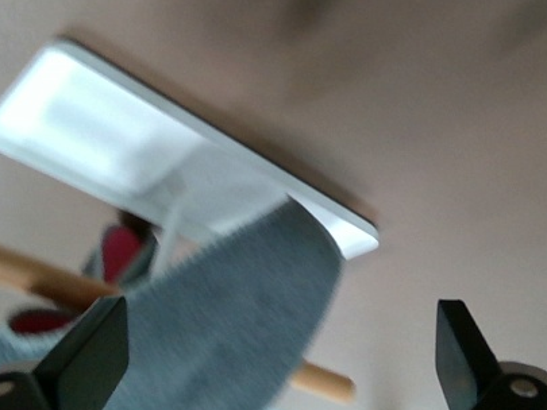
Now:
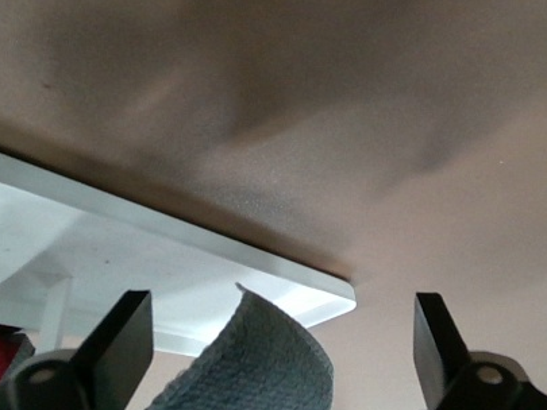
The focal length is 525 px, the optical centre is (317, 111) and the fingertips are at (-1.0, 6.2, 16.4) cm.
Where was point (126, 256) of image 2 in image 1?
[222, 178]
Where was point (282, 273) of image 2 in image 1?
[324, 205]
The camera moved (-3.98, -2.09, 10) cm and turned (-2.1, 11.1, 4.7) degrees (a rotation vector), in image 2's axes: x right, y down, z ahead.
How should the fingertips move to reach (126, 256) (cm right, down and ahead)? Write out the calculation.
Match in image 1: (222, 178)
Lens distortion: small
Corrected for the turn = (222, 178) rotated by (2.1, -11.1, -4.7) degrees = (118, 174)
Parallax in y = 174 - 256 = -82 px
Pixels from centre = 174 - 111 = 63 px
Depth = (focal length * move down - pixels from centre * move ahead) / parallax = (525 * (-2.09) - 63 * 10) / (-82) = (-1097.25 - 630) / (-82) = -1727.25 / (-82) = 21.1 cm
Right of the camera = (x - centre x) * depth / focal length = (126 - 317) * 21.1 / 525 = -7.7 cm
Down from the camera = (y - centre y) * depth / focal length = (256 - 111) * 21.1 / 525 = 5.8 cm
From the fingertips = (right, down, depth) - fingertips = (-7.7, 5.8, 21.1) - (-1.0, 6.2, 16.4) = (-6.7, -0.4, 4.7) cm
Between the fingers? no
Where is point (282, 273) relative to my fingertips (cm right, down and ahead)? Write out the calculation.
Match in image 1: (324, 205)
Lens distortion: small
Corrected for the turn = (324, 205) rotated by (2.1, -11.1, -4.7) degrees = (229, 190)
Parallax in y = 190 - 273 = -83 px
Pixels from centre = 190 - 111 = 79 px
Depth = (focal length * move down - pixels from centre * move ahead) / parallax = (525 * (-2.09) - 79 * 10) / (-83) = (-1097.25 - 790) / (-83) = -1887.25 / (-83) = 22.7 cm
Right of the camera = (x - centre x) * depth / focal length = (282 - 317) * 22.7 / 525 = -1.5 cm
Down from the camera = (y - centre y) * depth / focal length = (273 - 111) * 22.7 / 525 = 7.0 cm
From the fingertips = (right, down, depth) - fingertips = (-1.5, 7.0, 22.7) - (-1.0, 6.2, 16.4) = (-0.5, 0.8, 6.3) cm
Between the fingers? no
